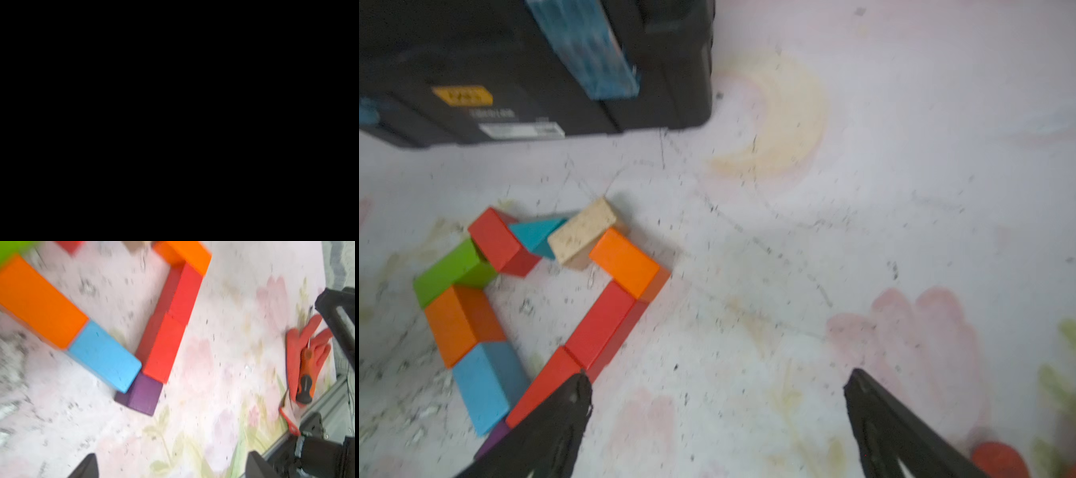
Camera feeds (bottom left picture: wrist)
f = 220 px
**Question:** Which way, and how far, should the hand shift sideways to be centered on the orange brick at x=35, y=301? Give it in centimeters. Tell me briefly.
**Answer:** Best guess: 9.3 centimeters left.

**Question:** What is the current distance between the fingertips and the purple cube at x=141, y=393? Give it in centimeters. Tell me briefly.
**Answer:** approx 10.7 centimeters

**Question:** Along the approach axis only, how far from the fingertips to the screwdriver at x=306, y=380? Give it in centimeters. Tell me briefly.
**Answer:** 26.9 centimeters from the fingertips.

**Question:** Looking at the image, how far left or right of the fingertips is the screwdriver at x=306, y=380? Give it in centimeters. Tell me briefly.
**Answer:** Just about 24.5 centimeters right.

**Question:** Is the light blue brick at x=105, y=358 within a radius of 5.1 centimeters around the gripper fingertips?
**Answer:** no

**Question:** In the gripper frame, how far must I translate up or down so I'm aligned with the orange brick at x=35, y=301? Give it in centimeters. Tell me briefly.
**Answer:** Just 4.2 centimeters up.

